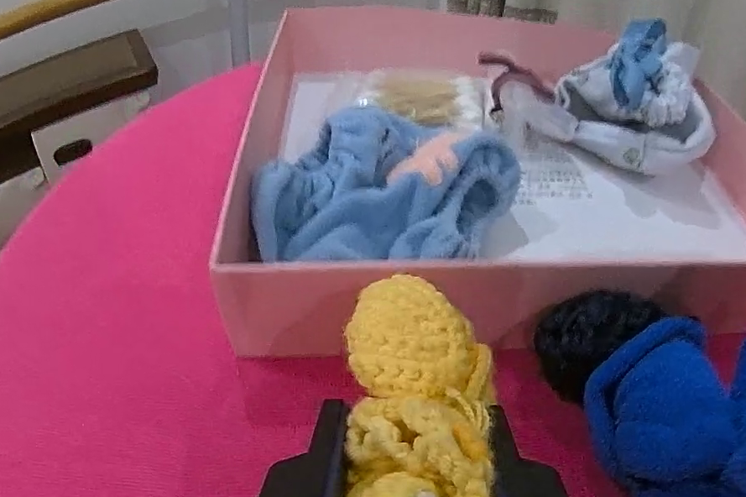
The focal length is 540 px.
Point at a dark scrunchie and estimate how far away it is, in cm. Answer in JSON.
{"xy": [586, 328], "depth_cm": 19.1}
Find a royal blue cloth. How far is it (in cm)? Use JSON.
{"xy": [680, 442], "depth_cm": 14.1}
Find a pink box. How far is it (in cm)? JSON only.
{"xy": [288, 309], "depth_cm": 18.9}
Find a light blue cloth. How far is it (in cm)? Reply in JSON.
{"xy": [325, 206], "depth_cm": 24.0}
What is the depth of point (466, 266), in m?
0.186
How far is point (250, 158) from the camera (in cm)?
23.2
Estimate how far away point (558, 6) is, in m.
1.218
